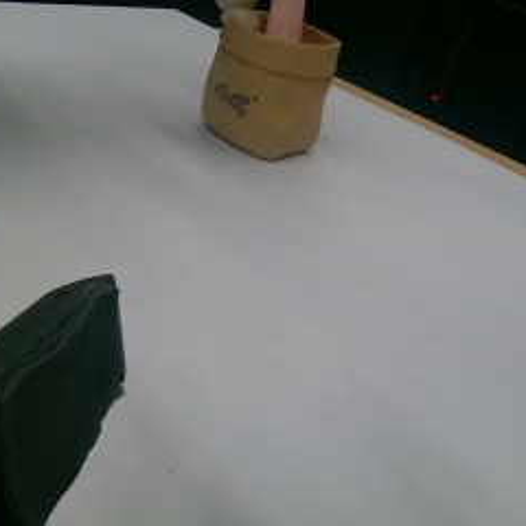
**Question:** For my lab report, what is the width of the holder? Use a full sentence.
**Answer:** The holder is roughly 8.0 cm across.

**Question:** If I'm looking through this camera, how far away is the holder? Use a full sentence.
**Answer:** The holder is at a depth of 29.5 cm.

